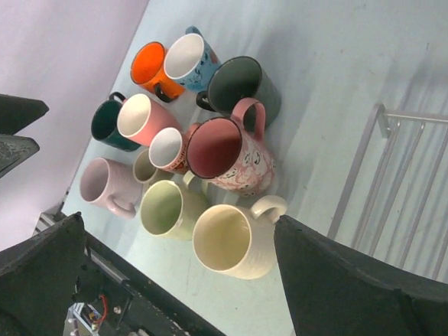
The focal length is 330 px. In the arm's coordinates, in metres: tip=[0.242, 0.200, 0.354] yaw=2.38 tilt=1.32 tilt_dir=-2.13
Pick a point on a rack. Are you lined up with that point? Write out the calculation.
Rack: at (407, 229)
Spot straight below the gripper: (350, 273)
Error right in the picture ≈ 0.070 m
Error up in the picture ≈ 0.046 m
Picture right, in the arm's axes = (cos(yaw), sin(yaw)) = (cos(2.38), sin(2.38)) = (-0.724, 0.690)
Picture up, in the arm's axes = (-sin(yaw), cos(yaw)) = (-0.690, -0.724)
Move = error right * picture right + error up * picture up = 0.070 * (-0.724, 0.690) + 0.046 * (-0.690, -0.724) = (-0.082, 0.015) m
Goal = tip + move = (0.242, 0.200) + (-0.082, 0.015) = (0.160, 0.215) m
Length of the move = sqrt((-0.082)^2 + 0.015^2) = 0.083 m
Lined up (within 0.02 m)? 0.083 >= 0.02, so no
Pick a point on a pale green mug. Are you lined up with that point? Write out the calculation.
Pale green mug: at (164, 198)
Spot straight below the gripper: (350, 273)
Error right in the picture ≈ -0.242 m
Error up in the picture ≈ 0.125 m
Picture right, in the arm's axes = (cos(yaw), sin(yaw)) = (cos(2.38), sin(2.38)) = (-0.724, 0.690)
Picture up, in the arm's axes = (-sin(yaw), cos(yaw)) = (-0.690, -0.724)
Move = error right * picture right + error up * picture up = -0.242 * (-0.724, 0.690) + 0.125 * (-0.690, -0.724) = (0.089, -0.257) m
Goal = tip + move = (0.242, 0.200) + (0.089, -0.257) = (0.331, -0.057) m
Length of the move = sqrt(0.089^2 + (-0.257)^2) = 0.272 m
Lined up (within 0.02 m)? 0.272 >= 0.02, so no
